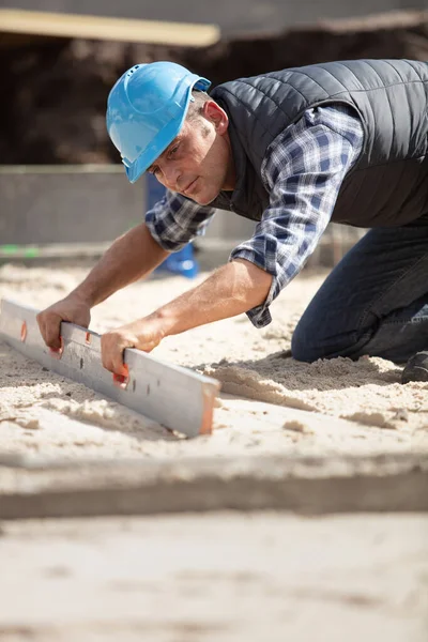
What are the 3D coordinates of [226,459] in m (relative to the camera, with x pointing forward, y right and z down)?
(4.20, 0.03, 0.33)

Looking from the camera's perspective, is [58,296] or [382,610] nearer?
[382,610]

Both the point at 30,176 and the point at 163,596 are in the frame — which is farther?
the point at 30,176

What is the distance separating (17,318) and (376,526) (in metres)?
4.26

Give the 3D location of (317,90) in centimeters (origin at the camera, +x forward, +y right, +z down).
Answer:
(587, 34, -76)

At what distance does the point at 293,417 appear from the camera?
5.66 m

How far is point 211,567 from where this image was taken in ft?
11.4

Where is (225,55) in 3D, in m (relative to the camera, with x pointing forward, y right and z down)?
(18.91, 0.12, -2.82)

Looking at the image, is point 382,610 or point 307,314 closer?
point 382,610

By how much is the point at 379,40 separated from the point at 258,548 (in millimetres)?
15060

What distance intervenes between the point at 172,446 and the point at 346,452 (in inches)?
19.3

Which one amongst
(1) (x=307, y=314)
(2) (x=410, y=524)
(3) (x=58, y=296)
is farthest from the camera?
(3) (x=58, y=296)

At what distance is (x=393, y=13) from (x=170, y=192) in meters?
11.9

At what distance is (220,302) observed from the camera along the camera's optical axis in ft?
17.4

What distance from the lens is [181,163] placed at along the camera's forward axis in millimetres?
5902

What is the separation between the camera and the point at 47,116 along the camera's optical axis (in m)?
19.0

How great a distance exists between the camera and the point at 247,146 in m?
5.99

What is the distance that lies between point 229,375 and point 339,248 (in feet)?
24.0

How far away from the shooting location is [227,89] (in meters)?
6.20

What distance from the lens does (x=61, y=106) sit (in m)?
19.0

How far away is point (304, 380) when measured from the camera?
6762 millimetres

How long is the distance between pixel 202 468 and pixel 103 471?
23 cm

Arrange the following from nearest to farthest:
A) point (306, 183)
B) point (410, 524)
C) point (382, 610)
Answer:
point (382, 610) → point (410, 524) → point (306, 183)
